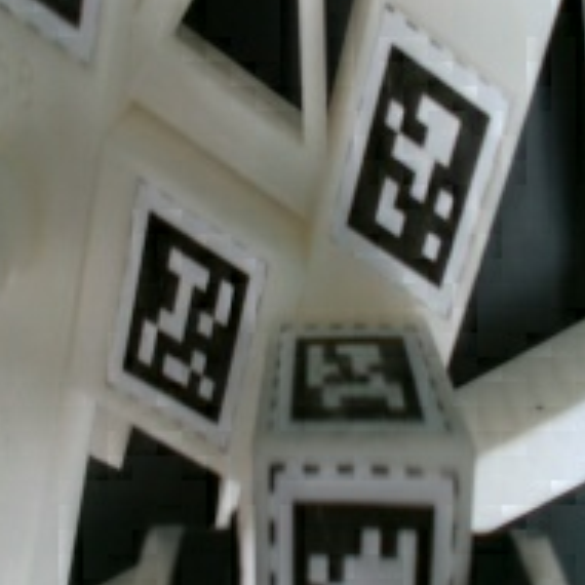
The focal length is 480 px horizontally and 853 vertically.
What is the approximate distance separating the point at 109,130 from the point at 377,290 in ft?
0.181

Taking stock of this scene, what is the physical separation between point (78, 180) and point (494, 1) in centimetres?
7.9

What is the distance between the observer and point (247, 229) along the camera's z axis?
0.097 metres

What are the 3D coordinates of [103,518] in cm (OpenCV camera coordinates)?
(-8.7, 5.9, 22.7)

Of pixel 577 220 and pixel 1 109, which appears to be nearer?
pixel 1 109

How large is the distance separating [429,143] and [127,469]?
0.577 feet

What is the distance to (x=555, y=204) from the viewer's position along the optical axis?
188 millimetres

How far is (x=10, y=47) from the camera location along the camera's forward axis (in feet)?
0.299

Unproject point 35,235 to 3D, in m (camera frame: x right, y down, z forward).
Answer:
(-0.050, -0.006, 0.098)

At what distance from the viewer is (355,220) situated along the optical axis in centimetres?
9.4

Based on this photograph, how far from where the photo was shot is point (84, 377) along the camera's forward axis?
4.12 inches

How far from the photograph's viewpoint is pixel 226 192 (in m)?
0.099

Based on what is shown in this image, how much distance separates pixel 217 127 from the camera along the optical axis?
99mm

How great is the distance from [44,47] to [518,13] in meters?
0.086

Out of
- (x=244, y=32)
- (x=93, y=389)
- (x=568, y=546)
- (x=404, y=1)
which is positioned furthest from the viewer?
(x=568, y=546)

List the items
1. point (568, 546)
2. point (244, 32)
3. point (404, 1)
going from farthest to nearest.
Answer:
point (568, 546) → point (244, 32) → point (404, 1)

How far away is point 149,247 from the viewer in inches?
3.86

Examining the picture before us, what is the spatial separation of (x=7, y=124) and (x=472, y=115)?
87 mm

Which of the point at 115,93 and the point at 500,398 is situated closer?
the point at 115,93

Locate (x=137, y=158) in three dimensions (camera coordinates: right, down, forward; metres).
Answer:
(-0.030, -0.015, 0.096)

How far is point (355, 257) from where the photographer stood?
0.313 feet

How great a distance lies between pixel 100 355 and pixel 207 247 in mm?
27
